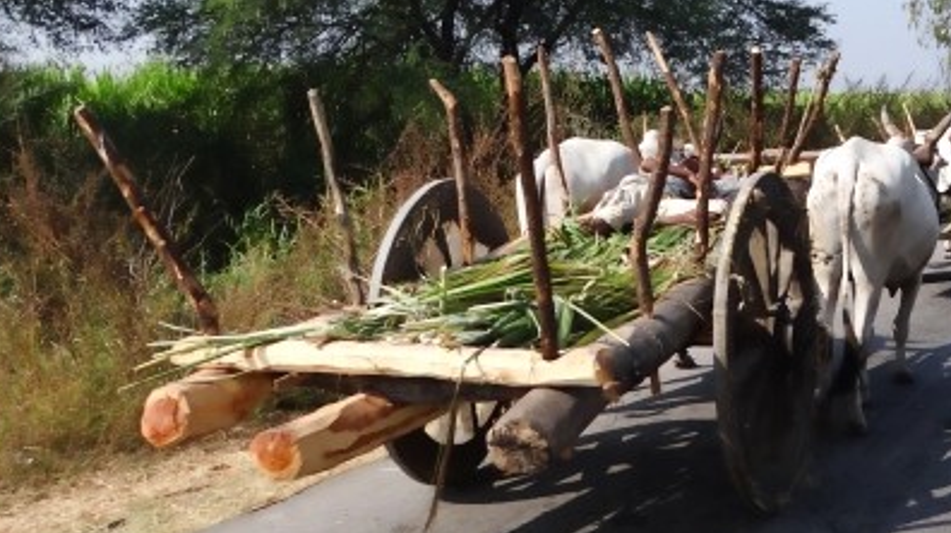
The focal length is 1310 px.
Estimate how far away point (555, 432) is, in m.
3.914
